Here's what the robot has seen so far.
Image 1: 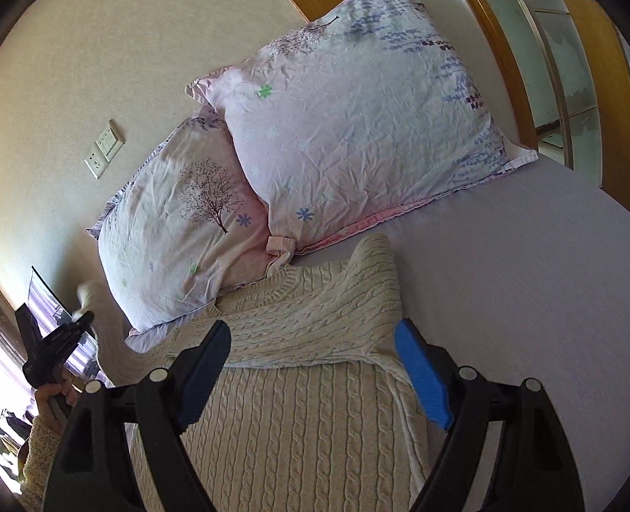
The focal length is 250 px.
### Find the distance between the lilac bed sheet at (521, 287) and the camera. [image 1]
180 mm

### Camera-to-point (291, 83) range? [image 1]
299 mm

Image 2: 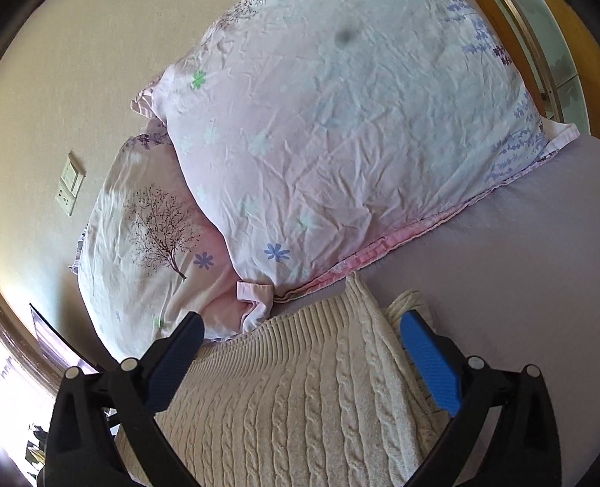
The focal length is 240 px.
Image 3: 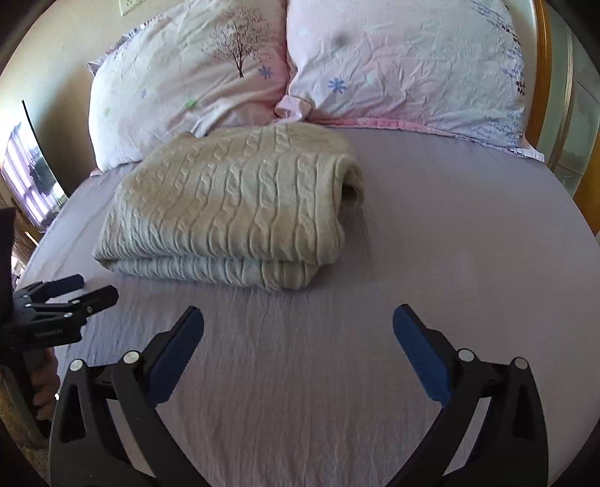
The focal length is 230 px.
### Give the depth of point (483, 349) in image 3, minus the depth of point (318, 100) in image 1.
-193 mm

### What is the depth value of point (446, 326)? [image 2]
140 mm

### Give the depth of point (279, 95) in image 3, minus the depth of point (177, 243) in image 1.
-108 mm

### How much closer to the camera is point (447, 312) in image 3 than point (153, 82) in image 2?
159 mm

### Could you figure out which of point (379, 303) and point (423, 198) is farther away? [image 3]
point (423, 198)

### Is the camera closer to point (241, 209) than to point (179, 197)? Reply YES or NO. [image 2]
YES

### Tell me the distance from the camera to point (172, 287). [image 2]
300 mm

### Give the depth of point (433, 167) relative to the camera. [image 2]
172 mm

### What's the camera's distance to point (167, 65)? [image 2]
275 mm

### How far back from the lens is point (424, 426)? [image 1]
143 mm

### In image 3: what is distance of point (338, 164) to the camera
133 mm

